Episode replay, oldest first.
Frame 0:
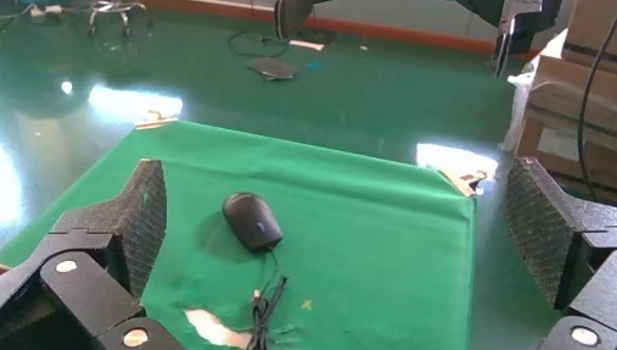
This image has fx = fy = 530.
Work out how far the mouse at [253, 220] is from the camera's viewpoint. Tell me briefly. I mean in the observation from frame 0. Around 735 millimeters.
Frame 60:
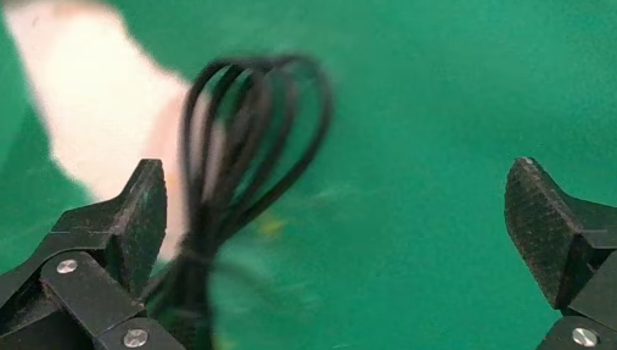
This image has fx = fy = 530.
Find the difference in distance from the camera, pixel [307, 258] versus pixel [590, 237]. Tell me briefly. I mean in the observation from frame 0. Roughly 601 millimeters farther from the camera.
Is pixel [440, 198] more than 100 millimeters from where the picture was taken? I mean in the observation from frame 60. yes
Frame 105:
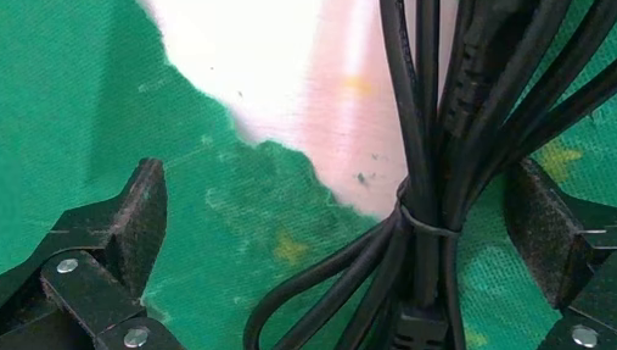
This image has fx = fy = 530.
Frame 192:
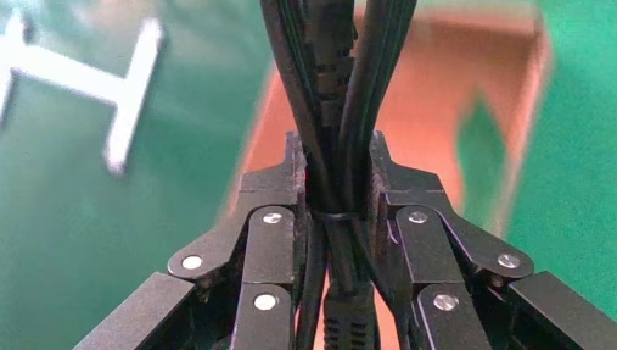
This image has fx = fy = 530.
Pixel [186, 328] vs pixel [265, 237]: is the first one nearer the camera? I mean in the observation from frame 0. yes
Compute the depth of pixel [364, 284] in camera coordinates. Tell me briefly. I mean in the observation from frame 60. 279 millimeters from the camera.
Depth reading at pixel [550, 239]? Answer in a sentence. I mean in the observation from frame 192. I'd say 316 millimeters.
